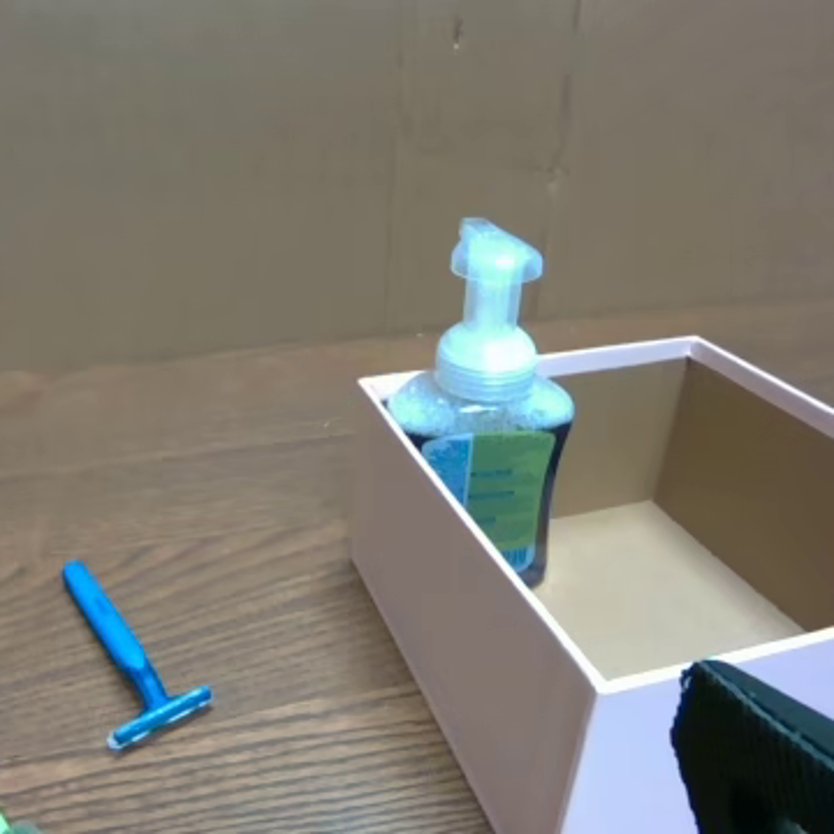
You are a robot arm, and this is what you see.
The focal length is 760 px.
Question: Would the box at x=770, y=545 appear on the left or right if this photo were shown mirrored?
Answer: left

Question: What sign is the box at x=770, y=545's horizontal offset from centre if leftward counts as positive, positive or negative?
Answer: negative

